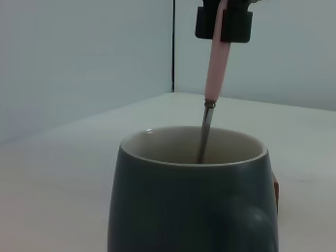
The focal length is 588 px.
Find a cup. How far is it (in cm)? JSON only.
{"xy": [192, 216], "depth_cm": 26.8}
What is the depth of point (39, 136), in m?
0.688
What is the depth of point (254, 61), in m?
0.904
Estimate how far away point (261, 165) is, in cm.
28.7
